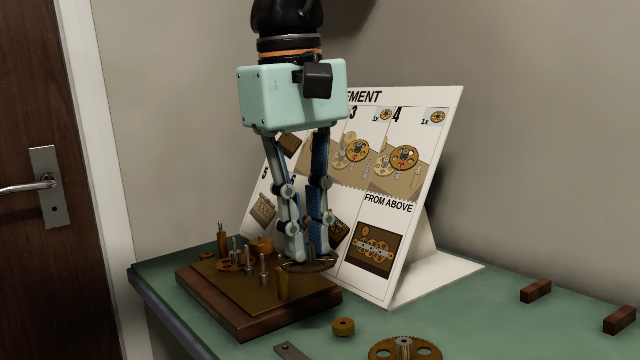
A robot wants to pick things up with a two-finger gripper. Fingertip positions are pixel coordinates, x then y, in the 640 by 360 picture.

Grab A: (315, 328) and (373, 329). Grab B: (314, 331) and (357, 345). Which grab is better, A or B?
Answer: A

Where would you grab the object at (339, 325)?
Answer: [[322, 333], [364, 330]]

